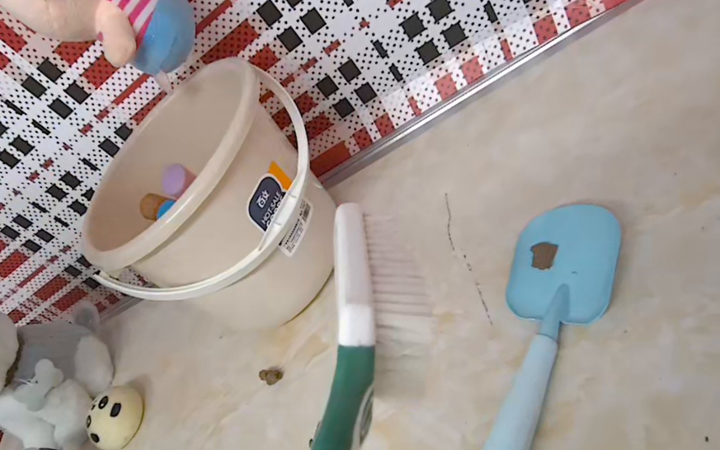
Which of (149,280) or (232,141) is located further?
(149,280)

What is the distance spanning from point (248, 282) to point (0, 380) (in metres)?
0.337

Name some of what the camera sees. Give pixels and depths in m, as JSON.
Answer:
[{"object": "small yellow ball", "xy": [115, 417], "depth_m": 0.574}]

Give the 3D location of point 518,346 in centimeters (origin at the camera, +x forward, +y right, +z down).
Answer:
(40.1, 11.0, 8.2)

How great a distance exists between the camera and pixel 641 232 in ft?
1.324

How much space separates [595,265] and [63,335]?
2.000 ft

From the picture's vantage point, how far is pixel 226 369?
1.847 feet

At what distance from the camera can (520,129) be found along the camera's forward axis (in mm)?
527

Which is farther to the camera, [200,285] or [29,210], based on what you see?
[29,210]

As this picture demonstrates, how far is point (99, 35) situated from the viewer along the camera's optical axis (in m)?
0.453

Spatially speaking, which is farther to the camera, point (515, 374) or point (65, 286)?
point (65, 286)

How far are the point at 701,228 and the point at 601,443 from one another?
14.6cm

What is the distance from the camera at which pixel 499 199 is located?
49.3cm

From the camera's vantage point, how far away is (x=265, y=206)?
46.6 cm

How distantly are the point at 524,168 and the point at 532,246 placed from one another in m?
0.089

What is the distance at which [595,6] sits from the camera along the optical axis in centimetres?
59.7

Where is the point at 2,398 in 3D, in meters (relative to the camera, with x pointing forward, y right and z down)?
(0.573, -0.408, 0.184)

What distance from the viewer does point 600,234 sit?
40.5 centimetres
